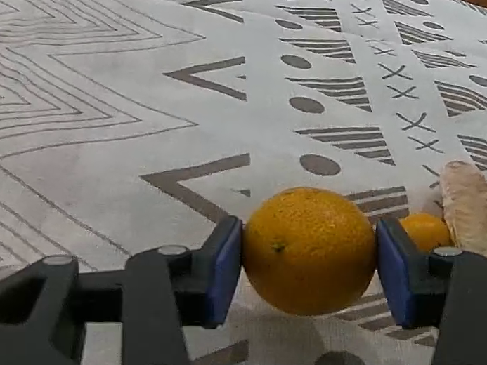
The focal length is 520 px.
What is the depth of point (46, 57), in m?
0.24
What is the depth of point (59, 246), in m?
0.16
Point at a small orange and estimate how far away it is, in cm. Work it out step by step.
Pixel: (308, 242)
Edges: (309, 188), (309, 314)
Span in the image = 314 − 188 = 126 px
Physical span ≈ 3.5 cm
Depth = focal length × physical span / span in the image = 520 × 3.5 / 126 = 14.4 cm
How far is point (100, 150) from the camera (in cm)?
20.1
